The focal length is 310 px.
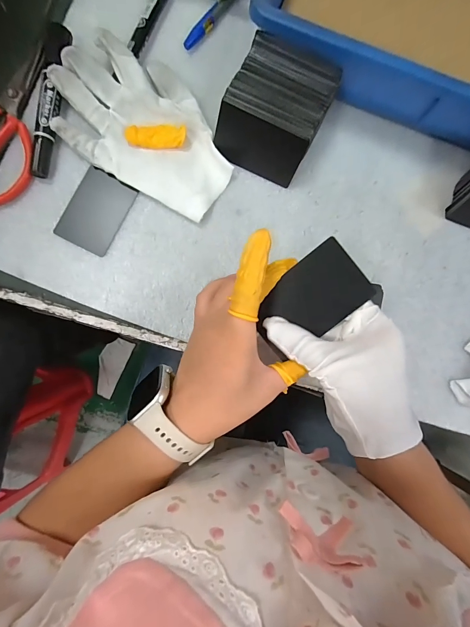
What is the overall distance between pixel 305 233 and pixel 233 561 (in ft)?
0.890

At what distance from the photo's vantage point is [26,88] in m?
0.296

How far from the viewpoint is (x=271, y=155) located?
0.969ft

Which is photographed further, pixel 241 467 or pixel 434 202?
pixel 434 202

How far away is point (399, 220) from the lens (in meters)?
0.326

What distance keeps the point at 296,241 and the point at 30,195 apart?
10.29 inches

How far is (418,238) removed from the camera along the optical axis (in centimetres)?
32.6

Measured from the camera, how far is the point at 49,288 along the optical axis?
0.967ft

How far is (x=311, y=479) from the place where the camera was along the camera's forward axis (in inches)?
9.00

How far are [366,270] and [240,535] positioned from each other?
260mm

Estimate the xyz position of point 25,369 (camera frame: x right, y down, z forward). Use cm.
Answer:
(-29.0, 7.8, 43.1)

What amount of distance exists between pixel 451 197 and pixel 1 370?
1.855 feet

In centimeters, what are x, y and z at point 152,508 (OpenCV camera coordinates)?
(-5.1, 12.0, 19.2)

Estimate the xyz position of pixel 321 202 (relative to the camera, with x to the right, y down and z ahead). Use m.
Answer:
(0.089, -0.115, 0.321)

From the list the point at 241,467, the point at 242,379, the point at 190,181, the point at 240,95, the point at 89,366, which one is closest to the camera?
the point at 242,379

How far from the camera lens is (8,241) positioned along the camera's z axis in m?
0.293

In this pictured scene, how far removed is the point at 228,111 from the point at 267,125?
0.122 feet

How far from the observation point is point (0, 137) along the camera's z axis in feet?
0.961

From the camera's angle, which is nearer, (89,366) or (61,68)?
(61,68)

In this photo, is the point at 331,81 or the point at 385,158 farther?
the point at 385,158

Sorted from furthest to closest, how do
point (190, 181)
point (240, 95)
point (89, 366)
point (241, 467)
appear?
point (89, 366) > point (190, 181) > point (240, 95) > point (241, 467)

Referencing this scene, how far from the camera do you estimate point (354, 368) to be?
205mm

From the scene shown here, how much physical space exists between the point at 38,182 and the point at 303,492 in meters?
0.353
